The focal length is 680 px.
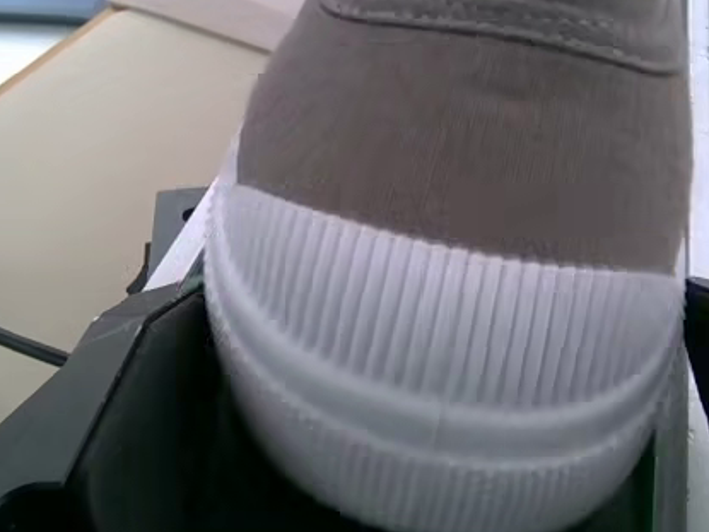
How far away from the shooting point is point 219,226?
0.276ft

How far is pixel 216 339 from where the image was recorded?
0.09m

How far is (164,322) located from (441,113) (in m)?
0.04

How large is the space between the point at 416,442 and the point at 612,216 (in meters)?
0.03

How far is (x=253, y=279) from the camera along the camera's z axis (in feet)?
0.25

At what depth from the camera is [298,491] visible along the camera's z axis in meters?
0.09

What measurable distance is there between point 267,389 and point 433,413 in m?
0.02

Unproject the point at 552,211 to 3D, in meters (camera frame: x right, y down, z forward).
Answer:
(0.022, -0.006, 0.072)

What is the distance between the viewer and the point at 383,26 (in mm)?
78

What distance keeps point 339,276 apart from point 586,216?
1.10 inches

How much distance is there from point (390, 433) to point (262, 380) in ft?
0.05

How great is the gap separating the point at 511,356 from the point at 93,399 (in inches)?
1.65

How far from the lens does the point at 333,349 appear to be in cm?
7.2

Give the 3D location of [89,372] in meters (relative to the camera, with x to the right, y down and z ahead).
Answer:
(-0.027, 0.011, 0.071)

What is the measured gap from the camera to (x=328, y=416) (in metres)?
0.07

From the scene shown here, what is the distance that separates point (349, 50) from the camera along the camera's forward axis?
0.08m

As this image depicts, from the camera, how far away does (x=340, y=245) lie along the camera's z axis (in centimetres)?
7.1

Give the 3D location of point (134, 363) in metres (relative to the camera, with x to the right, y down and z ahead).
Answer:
(-0.023, 0.010, 0.072)
